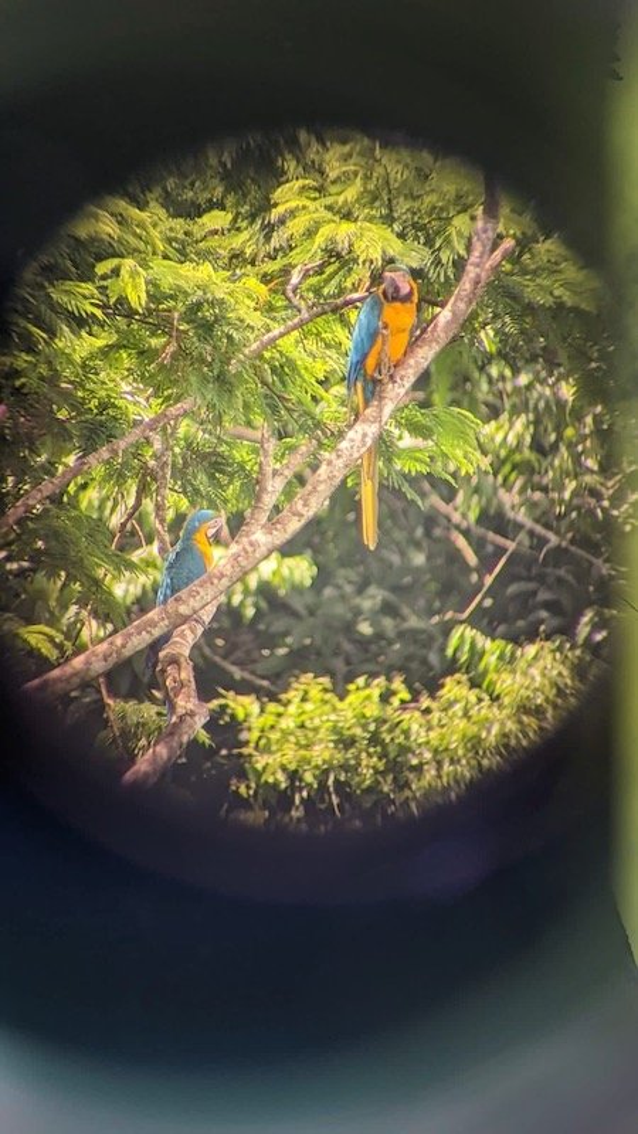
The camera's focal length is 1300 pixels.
Work out how far the diagonal branch at (305, 496) is from the camera's viewpoint. Answer in m. Number only.
=> 3.86
How much is the distance from the blue and yellow macaw at (377, 366) to the diagonal branch at (305, 496) (m)? Number only.
=> 0.44
Could you estimate how far the blue and yellow macaw at (377, 366) is from the camera (m)? Number only.
=> 3.83
How far is the spot at pixel (226, 187) from the spot at pixel (152, 152) (m)? Number only.
=> 0.23
